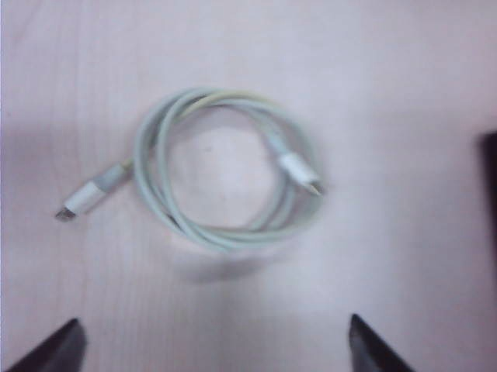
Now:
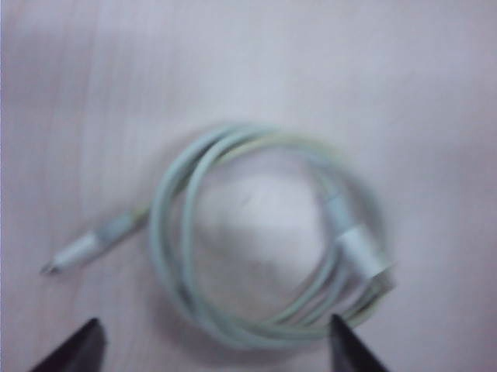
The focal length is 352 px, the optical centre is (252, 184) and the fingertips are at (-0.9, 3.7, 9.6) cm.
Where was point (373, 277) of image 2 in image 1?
[309, 185]
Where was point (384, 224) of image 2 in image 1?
[311, 148]
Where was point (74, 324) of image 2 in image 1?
[85, 262]
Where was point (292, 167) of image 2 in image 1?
[238, 122]
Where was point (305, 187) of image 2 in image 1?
[252, 135]
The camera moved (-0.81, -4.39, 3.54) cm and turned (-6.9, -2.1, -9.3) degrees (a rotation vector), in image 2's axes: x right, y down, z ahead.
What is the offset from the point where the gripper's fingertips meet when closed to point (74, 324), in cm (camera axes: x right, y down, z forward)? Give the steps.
Same point in image 1: (85, 262)
Lens distortion: small
With the camera's turn undone = (85, 262) rotated by (6.9, 2.1, 9.3) degrees = (96, 192)
Shift in y = 192 - 324 = -132 px
Pixels from centre = 192 - 184 = 8 px
Depth = (focal length · move down - pixels from centre · move ahead) / shift = (352 · (-4.39) - 8 · 3.54) / (-132) = (-1545.28 - 28.32) / (-132) = -1573.6 / (-132) = 11.9 cm
Right of the camera = (x - centre x) · depth / focal length = (74 - 252) · 11.9 / 352 = -6.0 cm
Down from the camera = (y - centre y) · depth / focal length = (324 - 184) · 11.9 / 352 = 4.7 cm
Offset = (right, down, depth) - fingertips = (-6.0, 4.7, 11.9) - (-0.9, 3.7, 9.6) = (-5.1, 1.0, 2.3) cm
Would the fingertips close on that exact spot? no
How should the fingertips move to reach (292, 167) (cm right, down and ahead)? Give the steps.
Same point in image 1: (238, 122)
Lens distortion: small
With the camera's turn undone = (238, 122) rotated by (6.9, 2.1, 9.3) degrees = (265, 77)
Shift in y = 77 - 167 = -90 px
Pixels from centre = 77 - 184 = -107 px
Depth = (focal length · move down - pixels from centre · move ahead) / shift = (352 · (-4.39) - (-107) · 3.54) / (-90) = (-1545.28 - (-378.78)) / (-90) = -1166.5 / (-90) = 13.0 cm
Right of the camera = (x - centre x) · depth / focal length = (292 - 252) · 13.0 / 352 = 1.5 cm
Down from the camera = (y - centre y) · depth / focal length = (167 - 184) · 13.0 / 352 = -0.6 cm
Offset = (right, down, depth) - fingertips = (1.5, -0.6, 13.0) - (-0.9, 3.7, 9.6) = (2.4, -4.3, 3.4) cm
Would the fingertips close on that exact spot? no
